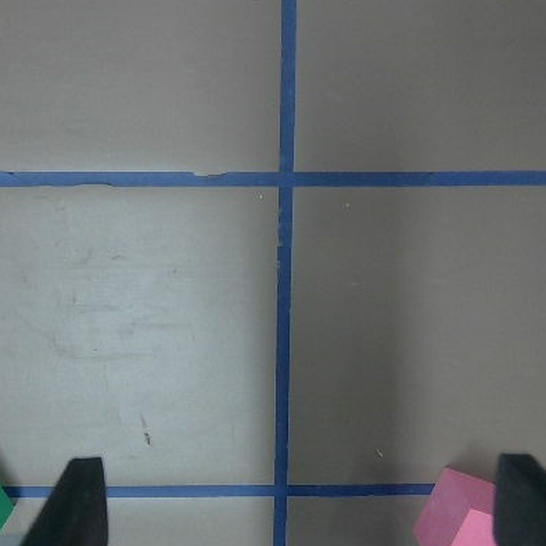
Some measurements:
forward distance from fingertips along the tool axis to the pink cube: 10.5in.
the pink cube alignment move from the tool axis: 4.9in to the right; 6.6in down.
